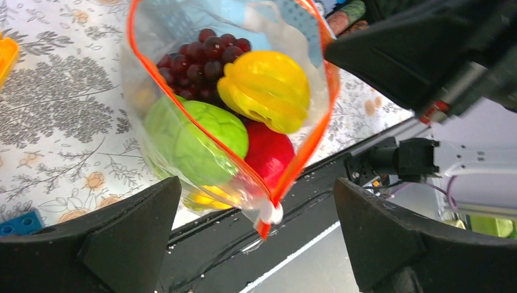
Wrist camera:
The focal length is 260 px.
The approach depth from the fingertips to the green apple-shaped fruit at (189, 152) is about 37 mm.
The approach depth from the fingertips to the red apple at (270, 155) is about 68 mm.
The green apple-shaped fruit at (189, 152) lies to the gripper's left.
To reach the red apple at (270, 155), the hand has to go right.
